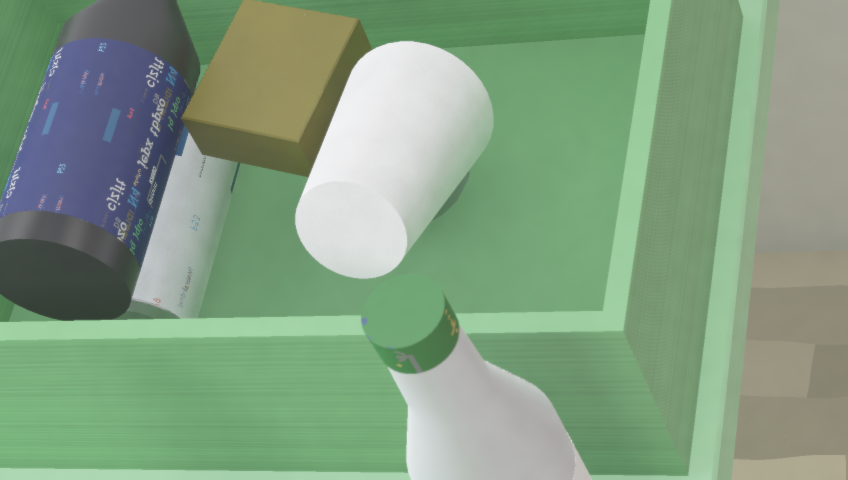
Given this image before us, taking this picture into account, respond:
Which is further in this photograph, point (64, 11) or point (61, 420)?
point (64, 11)

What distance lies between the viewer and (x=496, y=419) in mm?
719

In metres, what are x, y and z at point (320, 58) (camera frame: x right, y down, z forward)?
(-0.049, -0.085, 0.945)

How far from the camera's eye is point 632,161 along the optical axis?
2.724 ft

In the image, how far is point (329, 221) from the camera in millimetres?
849

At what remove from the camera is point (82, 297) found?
0.911 meters

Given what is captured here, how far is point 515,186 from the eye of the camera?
39.18 inches

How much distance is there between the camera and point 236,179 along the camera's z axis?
1058 millimetres

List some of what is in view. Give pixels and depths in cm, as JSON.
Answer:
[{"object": "box", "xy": [274, 86], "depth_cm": 94.3}]

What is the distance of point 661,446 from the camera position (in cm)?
85.8

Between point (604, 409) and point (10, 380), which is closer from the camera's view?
point (604, 409)

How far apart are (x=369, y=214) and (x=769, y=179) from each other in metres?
0.848

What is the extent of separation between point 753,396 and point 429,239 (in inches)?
28.17

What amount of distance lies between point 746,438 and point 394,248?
839 mm

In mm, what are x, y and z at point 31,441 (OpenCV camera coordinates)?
(-189, 97, 968)

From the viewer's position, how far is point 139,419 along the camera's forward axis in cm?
92.7

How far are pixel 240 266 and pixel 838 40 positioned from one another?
623 mm

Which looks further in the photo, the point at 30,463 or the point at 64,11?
the point at 64,11
